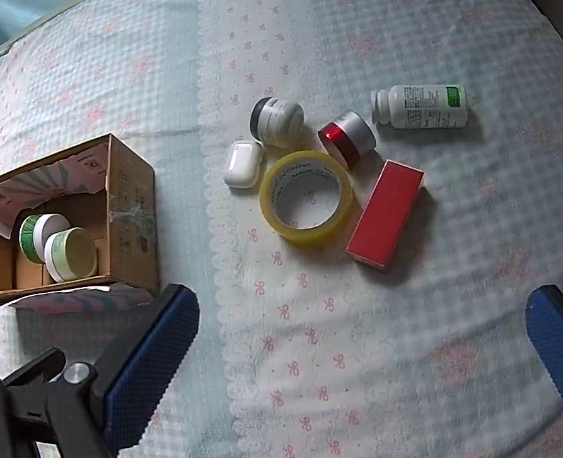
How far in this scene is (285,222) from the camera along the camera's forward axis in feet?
1.409

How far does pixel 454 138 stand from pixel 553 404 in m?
0.310

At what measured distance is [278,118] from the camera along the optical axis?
407mm

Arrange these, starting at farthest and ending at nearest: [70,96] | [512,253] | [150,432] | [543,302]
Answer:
[70,96] → [150,432] → [512,253] → [543,302]

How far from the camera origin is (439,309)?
351 mm

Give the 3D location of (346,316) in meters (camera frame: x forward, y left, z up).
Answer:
(0.378, -0.062, -0.088)

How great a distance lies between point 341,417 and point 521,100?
16.06 inches

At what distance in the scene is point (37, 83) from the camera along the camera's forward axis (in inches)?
25.28

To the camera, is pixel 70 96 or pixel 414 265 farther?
pixel 70 96

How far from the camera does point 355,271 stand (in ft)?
1.282

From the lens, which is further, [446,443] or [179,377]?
[179,377]

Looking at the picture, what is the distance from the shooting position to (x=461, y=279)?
0.351m

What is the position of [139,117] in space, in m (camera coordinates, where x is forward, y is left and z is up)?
(0.523, 0.212, 0.153)

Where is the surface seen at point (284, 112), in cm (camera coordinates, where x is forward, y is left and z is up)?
(40.7, -0.1, 12.5)

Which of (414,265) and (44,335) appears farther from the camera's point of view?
(44,335)

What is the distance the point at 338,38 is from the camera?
46.8cm

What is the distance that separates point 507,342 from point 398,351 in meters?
0.109

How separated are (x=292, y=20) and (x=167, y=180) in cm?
28.2

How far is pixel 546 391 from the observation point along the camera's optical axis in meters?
0.290

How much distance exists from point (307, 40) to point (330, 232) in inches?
10.93

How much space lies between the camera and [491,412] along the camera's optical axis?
1.003 feet

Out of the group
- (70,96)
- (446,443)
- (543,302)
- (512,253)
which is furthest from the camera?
(70,96)
